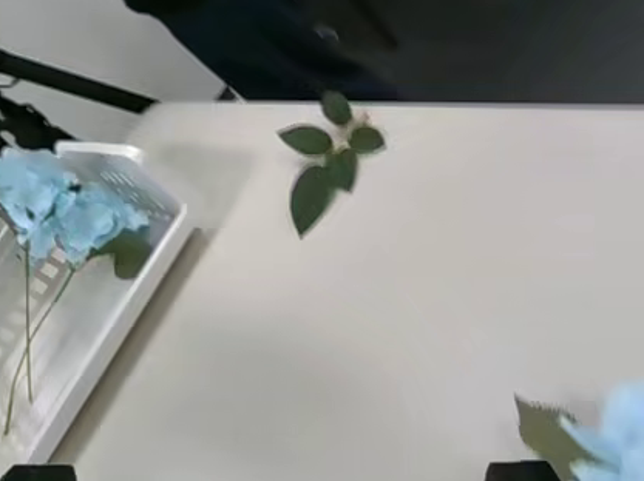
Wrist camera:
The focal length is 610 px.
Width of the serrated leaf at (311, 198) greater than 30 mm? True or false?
true
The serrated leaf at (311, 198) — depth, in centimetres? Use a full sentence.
The serrated leaf at (311, 198) has a depth from the camera of 58.0 cm.
